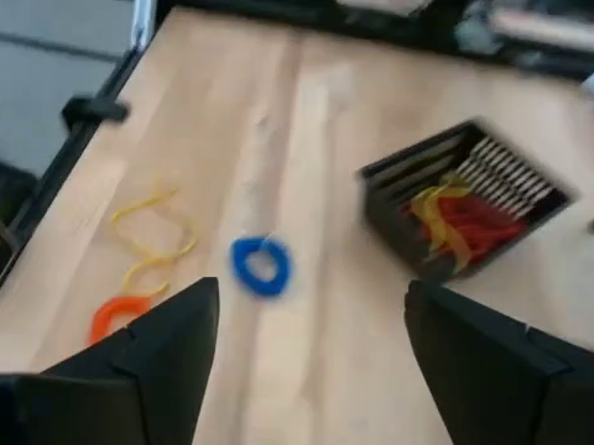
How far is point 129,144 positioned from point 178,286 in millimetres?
158

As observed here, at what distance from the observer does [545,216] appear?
1.042 feet

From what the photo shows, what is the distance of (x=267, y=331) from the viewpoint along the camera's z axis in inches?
10.84

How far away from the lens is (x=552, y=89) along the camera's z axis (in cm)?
53.8

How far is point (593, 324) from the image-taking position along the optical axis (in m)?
0.325

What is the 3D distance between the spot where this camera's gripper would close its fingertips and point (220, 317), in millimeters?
182

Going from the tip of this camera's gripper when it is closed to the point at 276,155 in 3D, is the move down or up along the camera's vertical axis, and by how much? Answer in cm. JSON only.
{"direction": "up", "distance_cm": 8.4}

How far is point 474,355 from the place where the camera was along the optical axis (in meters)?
0.074

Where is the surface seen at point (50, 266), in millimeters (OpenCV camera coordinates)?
(-178, 32, 276)

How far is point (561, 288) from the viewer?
342 millimetres

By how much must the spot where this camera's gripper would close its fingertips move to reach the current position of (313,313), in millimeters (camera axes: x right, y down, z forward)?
(8, 46, 180)

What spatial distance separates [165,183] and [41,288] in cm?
12.6

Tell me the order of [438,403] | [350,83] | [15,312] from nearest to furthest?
[438,403] < [15,312] < [350,83]

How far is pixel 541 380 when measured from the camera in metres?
0.059

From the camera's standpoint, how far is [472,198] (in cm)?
37.4

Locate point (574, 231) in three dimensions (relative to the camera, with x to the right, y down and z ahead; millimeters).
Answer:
(258, 9, 386)

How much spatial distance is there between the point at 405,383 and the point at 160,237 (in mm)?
206

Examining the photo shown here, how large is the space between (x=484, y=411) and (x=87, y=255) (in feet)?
0.934

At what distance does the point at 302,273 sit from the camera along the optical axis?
30.9 centimetres

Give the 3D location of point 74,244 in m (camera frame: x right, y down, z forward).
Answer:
(-0.167, 0.016, 0.289)

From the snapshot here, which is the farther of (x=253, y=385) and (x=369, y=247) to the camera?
(x=369, y=247)

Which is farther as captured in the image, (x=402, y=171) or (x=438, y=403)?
(x=402, y=171)

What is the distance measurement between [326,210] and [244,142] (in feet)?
0.354

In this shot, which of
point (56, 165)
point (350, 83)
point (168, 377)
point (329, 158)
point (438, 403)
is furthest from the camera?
point (350, 83)

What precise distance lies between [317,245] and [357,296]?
52 millimetres

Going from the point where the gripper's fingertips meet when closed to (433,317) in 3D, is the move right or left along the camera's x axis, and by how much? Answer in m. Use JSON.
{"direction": "right", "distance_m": 0.026}

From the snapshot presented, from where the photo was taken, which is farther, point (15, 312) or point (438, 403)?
point (15, 312)
